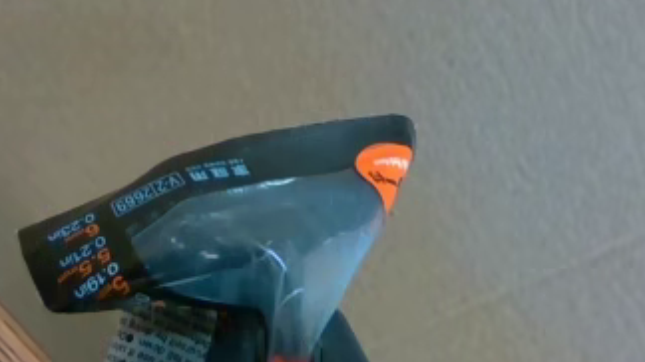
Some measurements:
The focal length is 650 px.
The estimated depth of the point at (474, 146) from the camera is 20 cm.
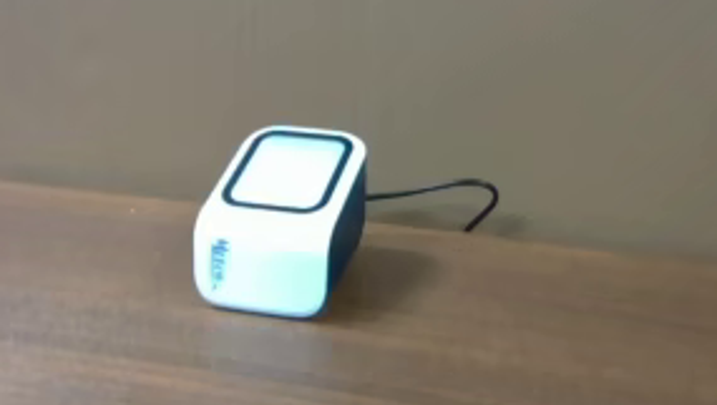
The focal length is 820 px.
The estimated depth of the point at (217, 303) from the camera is 53 cm.
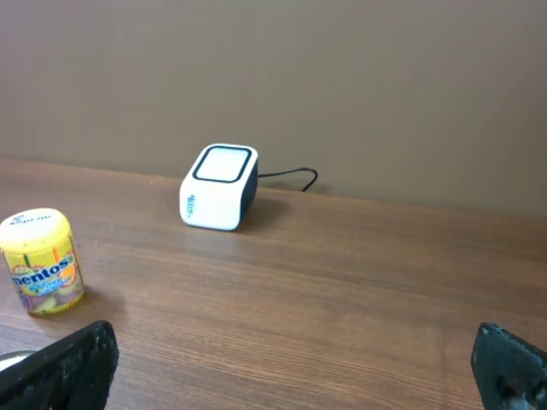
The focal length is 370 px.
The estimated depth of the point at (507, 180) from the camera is 56 cm.
